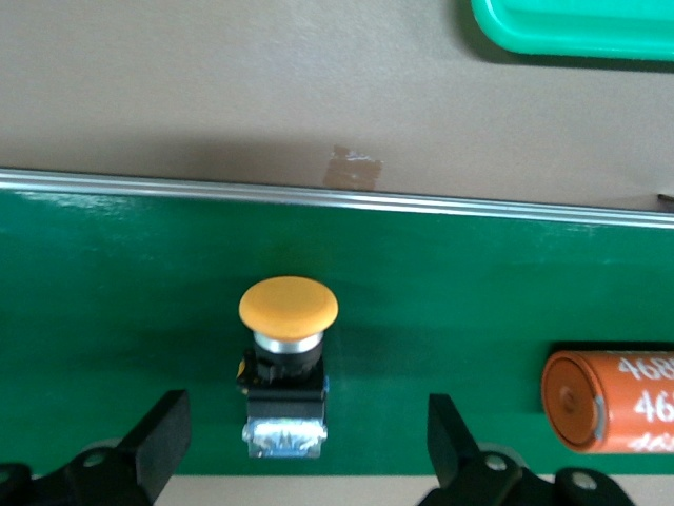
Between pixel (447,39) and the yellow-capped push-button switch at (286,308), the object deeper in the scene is pixel (447,39).
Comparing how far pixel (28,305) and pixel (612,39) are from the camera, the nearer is pixel (28,305).
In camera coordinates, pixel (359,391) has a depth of 19.7 centimeters.
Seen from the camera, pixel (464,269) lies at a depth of 17.8 centimeters.
